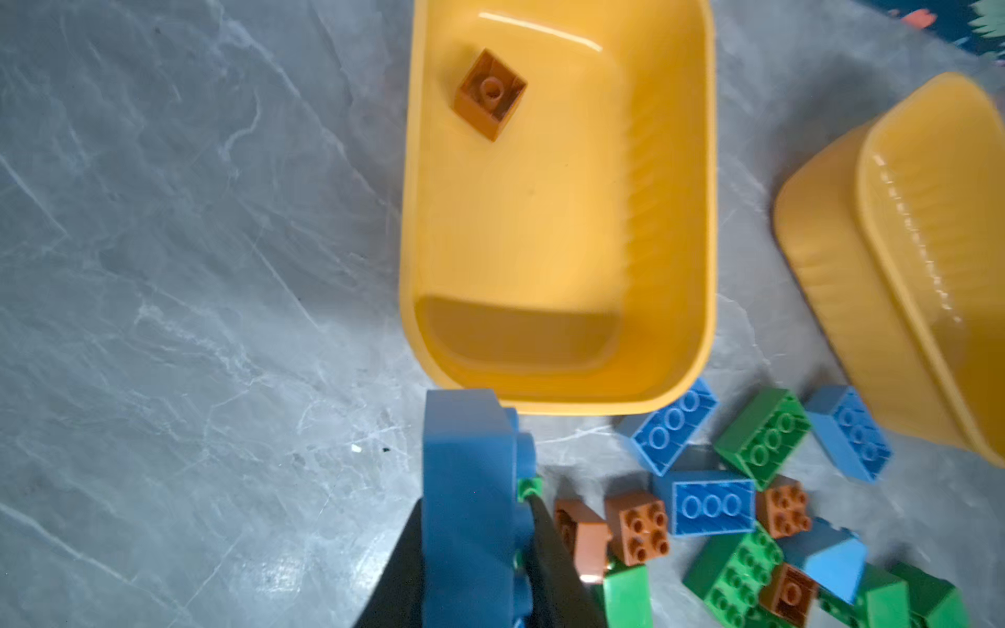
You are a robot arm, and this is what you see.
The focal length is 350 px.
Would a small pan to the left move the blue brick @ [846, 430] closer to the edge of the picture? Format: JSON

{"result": "yes"}

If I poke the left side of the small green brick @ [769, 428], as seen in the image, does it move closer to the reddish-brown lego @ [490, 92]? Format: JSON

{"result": "no"}

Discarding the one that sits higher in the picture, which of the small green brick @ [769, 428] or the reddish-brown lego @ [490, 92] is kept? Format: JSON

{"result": "the small green brick"}

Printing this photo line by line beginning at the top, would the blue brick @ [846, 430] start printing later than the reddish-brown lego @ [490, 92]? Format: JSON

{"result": "yes"}

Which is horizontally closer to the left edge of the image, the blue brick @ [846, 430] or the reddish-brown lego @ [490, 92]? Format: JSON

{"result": "the reddish-brown lego"}

